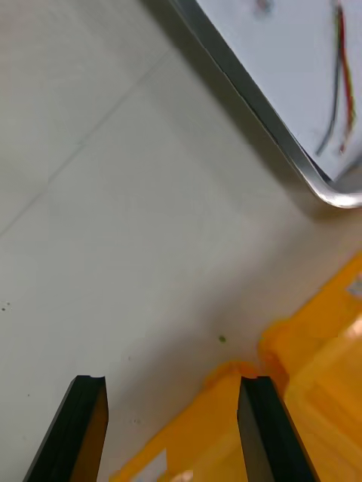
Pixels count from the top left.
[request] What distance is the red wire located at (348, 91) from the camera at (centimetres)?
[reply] 22.5
